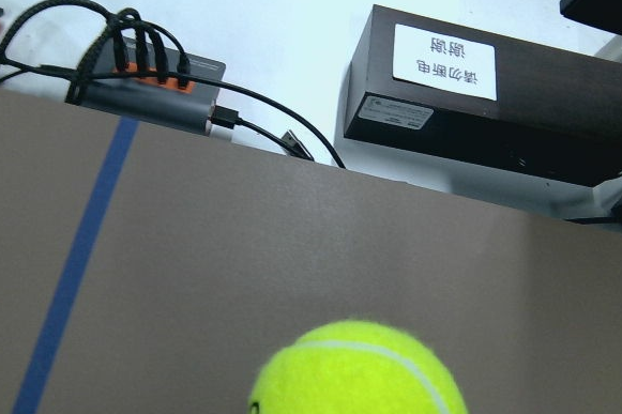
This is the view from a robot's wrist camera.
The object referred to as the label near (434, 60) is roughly 8.1 cm long.
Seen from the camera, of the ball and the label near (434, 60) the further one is the label.
